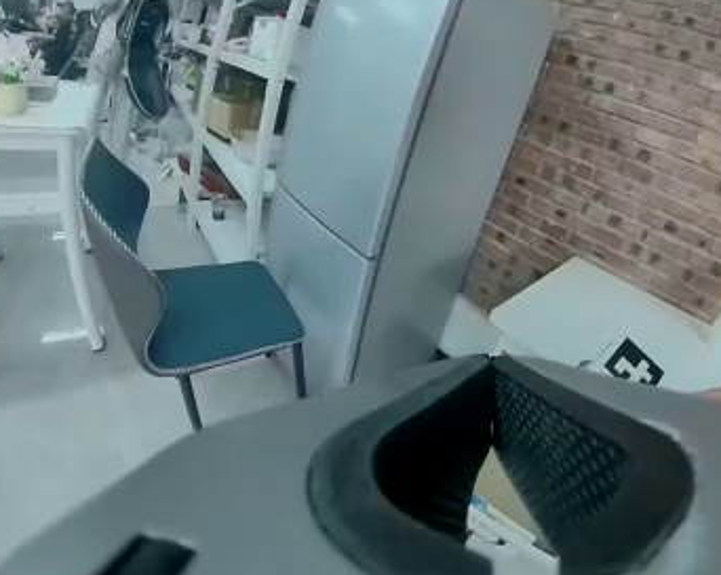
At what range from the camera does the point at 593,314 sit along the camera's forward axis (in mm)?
618

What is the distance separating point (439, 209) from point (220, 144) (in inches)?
44.12

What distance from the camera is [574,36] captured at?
65.7cm

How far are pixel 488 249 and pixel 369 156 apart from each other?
2.213 feet

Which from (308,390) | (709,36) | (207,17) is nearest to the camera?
(709,36)

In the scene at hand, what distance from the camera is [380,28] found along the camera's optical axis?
0.571 meters

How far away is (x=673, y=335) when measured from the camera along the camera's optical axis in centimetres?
56.1

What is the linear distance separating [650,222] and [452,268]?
2.228 feet

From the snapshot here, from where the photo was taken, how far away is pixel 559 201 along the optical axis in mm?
878

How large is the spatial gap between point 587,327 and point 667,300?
444mm

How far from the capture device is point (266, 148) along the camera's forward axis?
99.4 cm

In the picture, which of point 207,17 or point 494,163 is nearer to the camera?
point 494,163

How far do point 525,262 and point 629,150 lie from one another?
0.533 meters

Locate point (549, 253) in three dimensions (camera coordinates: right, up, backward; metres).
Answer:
(0.632, 0.093, -0.956)

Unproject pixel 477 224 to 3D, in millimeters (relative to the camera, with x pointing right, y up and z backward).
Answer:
(394, 210, -1032)

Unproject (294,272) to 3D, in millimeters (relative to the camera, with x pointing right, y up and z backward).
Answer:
(-207, 43, -1055)

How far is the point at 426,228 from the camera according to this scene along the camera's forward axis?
33.55 inches

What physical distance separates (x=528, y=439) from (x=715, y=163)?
104.1 centimetres

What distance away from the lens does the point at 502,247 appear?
109.0cm

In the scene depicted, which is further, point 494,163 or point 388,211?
point 494,163

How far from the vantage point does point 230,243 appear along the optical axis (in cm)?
163.2

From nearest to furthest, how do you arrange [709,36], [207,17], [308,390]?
[709,36]
[308,390]
[207,17]

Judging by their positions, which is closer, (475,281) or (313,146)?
(313,146)
